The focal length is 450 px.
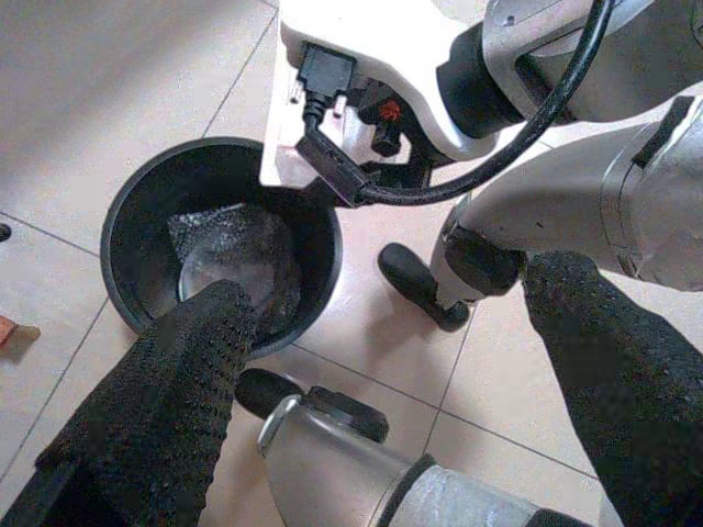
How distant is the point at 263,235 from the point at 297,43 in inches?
18.68

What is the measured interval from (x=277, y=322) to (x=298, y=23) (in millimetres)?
518

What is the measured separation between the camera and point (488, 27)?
17.2cm

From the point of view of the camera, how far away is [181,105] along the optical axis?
0.732m

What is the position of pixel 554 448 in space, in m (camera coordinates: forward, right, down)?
(0.757, 0.327, 0.307)

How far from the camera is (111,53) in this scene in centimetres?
71.9

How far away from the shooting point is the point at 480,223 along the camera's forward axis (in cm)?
39.4

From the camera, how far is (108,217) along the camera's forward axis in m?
0.449

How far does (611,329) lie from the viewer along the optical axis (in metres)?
0.071

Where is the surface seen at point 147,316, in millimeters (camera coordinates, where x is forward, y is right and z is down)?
(494, -236, 56)

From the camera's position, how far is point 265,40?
783mm

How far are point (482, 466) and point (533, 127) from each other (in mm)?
717

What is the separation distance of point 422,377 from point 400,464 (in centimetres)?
53.2

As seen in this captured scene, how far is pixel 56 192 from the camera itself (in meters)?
0.668

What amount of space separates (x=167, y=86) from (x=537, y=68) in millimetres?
722

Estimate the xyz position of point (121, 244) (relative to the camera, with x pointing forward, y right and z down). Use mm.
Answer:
(475, -256, -24)

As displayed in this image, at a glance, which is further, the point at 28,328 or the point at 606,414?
the point at 28,328

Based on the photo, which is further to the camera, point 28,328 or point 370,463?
point 28,328

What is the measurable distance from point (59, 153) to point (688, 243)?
2.586 feet

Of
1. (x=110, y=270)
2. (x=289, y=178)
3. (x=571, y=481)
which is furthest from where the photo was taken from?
(x=571, y=481)

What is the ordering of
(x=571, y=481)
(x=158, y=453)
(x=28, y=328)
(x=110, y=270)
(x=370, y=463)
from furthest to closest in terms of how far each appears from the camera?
(x=571, y=481)
(x=28, y=328)
(x=110, y=270)
(x=370, y=463)
(x=158, y=453)

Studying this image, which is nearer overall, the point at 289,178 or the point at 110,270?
the point at 289,178

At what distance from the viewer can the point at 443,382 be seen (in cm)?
75.6
